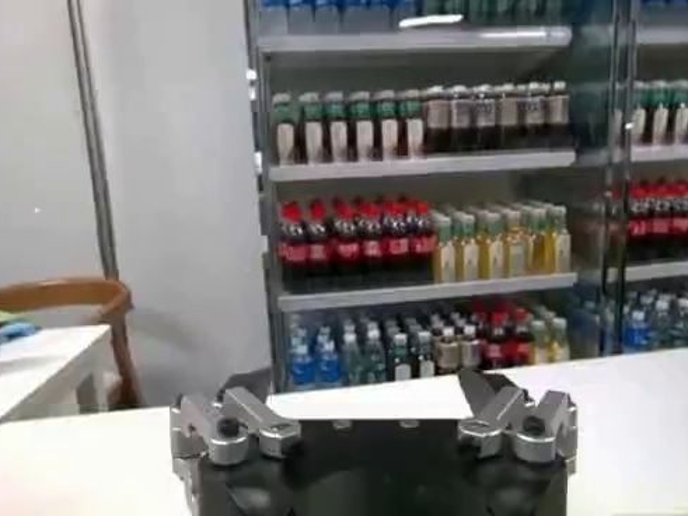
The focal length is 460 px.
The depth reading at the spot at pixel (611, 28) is 119 centimeters.
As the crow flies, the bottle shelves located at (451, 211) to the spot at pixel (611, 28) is 62 centimeters.
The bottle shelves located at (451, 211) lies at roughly 144 centimeters from the camera.
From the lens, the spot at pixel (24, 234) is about 174 centimeters away.
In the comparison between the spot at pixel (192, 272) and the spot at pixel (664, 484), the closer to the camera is the spot at pixel (664, 484).
